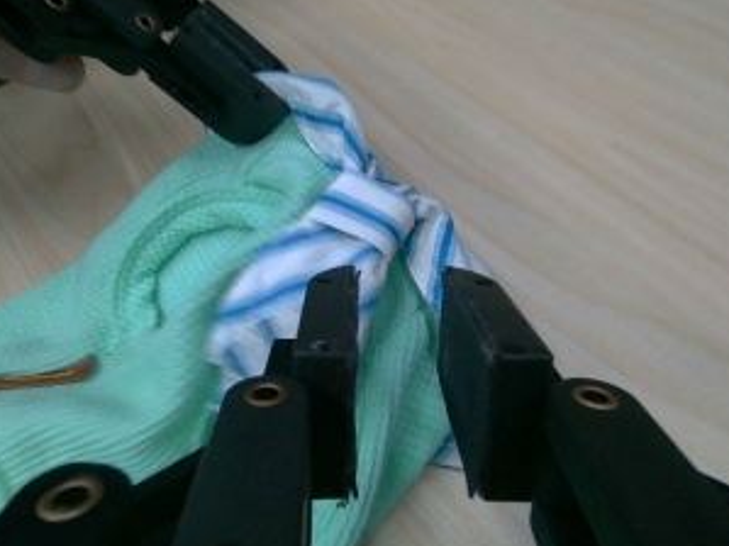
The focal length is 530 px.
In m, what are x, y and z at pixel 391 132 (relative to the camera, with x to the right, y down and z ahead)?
(0.011, -0.060, 0.227)

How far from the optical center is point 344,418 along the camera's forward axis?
72 mm

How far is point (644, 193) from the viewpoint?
7.88 inches

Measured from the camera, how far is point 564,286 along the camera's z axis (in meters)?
0.18

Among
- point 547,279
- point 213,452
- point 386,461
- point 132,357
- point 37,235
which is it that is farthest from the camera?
point 37,235

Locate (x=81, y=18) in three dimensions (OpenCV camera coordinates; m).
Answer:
(-0.079, -0.071, 0.143)

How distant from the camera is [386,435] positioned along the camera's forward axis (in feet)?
0.40

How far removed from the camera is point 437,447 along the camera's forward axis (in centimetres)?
14.3

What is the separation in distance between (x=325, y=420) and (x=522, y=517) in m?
0.10

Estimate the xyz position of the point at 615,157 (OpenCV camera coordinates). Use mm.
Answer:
(99, -46, 211)

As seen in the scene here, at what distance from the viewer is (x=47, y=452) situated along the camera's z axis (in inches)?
5.11

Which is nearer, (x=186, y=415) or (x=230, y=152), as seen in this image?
(x=186, y=415)

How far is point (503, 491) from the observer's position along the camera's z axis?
76 mm

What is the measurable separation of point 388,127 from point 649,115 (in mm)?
108

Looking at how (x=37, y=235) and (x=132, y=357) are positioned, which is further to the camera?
(x=37, y=235)

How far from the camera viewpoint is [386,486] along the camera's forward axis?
14.1 cm

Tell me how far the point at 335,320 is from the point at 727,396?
0.14m

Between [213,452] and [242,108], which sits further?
[242,108]

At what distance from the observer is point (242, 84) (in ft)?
0.52

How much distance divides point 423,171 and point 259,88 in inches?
3.11

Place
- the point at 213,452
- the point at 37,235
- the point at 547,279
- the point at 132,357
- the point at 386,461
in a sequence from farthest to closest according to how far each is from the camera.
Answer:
the point at 37,235
the point at 547,279
the point at 132,357
the point at 386,461
the point at 213,452

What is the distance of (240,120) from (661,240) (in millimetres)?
150

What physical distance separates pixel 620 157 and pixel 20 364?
0.752ft
